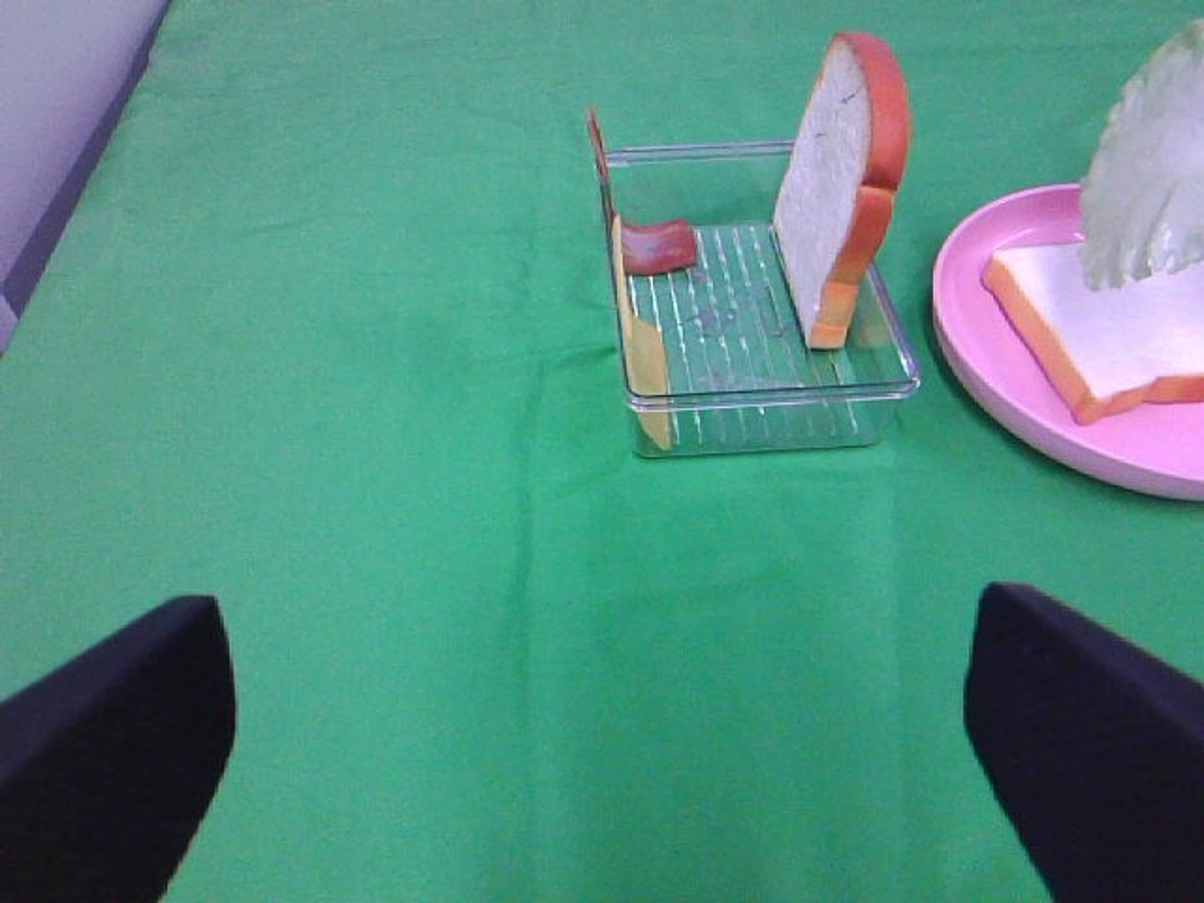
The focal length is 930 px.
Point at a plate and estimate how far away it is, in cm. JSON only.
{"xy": [1148, 450], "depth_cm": 43.9}
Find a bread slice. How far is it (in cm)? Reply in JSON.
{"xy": [834, 207], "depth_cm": 44.5}
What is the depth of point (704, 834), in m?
0.337
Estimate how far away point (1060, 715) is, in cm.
10.1
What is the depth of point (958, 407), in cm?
46.8
